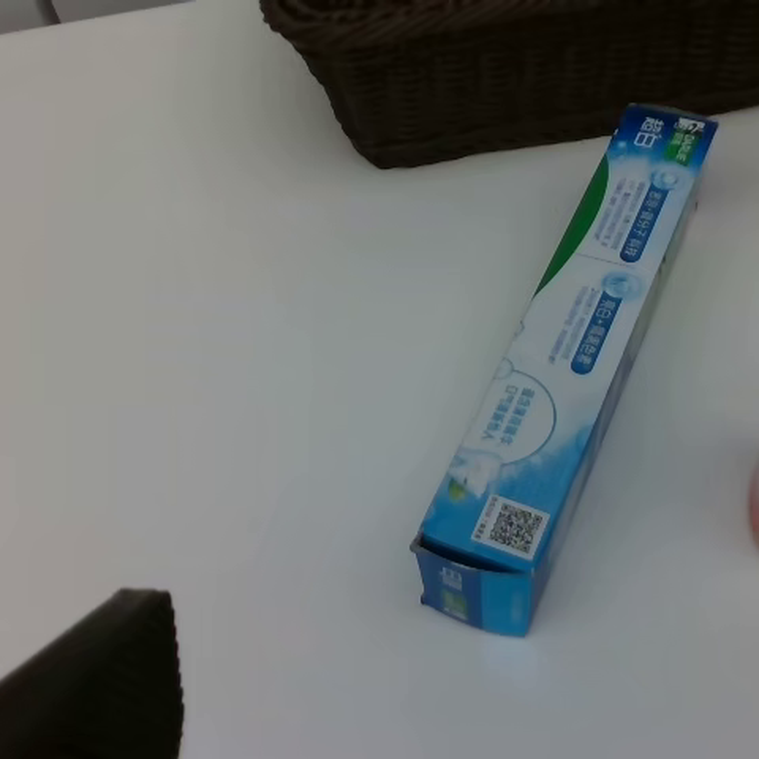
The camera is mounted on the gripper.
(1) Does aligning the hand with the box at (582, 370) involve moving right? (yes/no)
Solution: Yes.
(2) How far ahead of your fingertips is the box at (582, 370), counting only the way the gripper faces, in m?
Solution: 0.222
